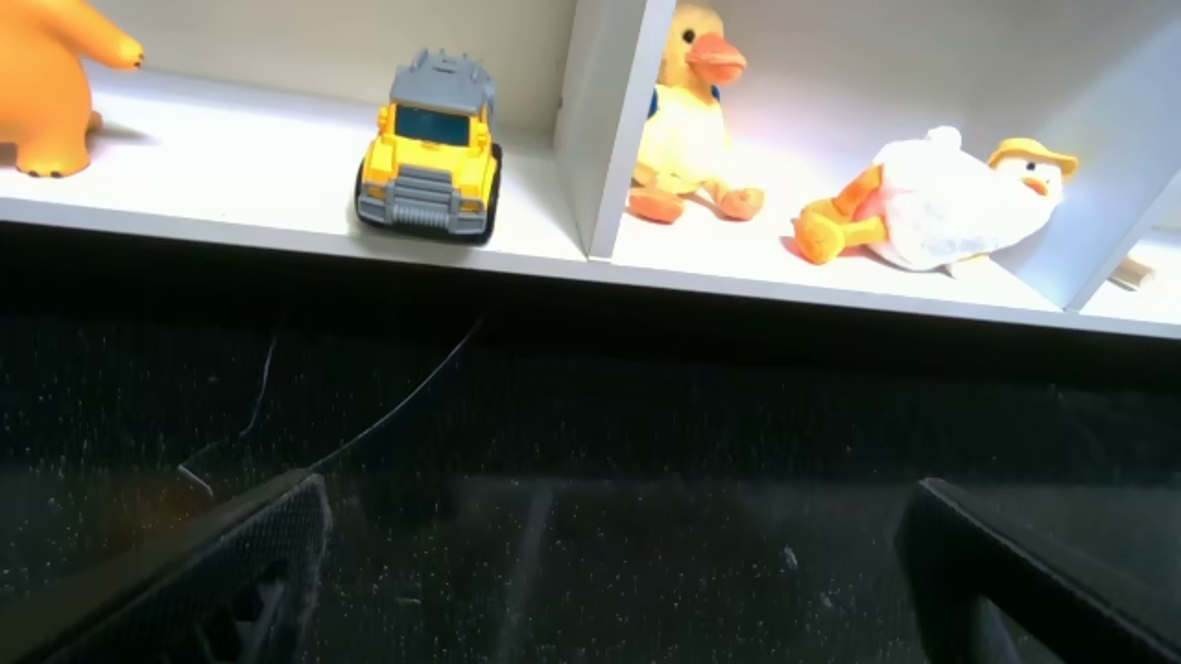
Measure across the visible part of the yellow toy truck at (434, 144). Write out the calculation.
True size: about 8.2 cm
Edge pixels: (420, 233), (449, 58)
Size in the image = sqrt((449 - 420)^2 + (233 - 58)^2) = 177 px
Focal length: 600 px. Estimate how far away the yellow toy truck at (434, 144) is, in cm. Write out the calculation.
Depth = focal length * true size / size in the image = 600 * 8.2 / 177 = 27.8 cm
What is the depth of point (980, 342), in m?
0.516
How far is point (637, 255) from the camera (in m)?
0.311
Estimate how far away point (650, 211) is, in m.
0.349
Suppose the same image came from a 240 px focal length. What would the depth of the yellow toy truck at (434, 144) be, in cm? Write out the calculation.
Depth = focal length * true size / size in the image = 240 * 8.2 / 177 = 11.1 cm
